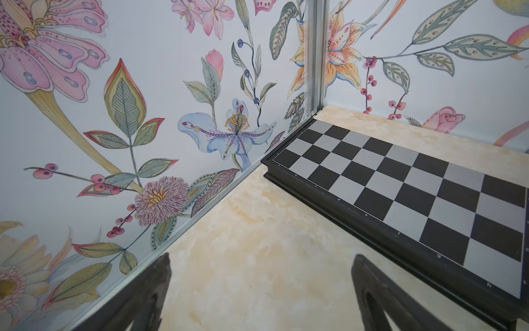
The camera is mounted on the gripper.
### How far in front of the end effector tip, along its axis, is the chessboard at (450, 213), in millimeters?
Around 104 mm

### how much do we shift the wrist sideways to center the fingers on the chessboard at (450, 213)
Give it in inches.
Right by 8.6 in

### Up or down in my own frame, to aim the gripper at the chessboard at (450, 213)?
Down

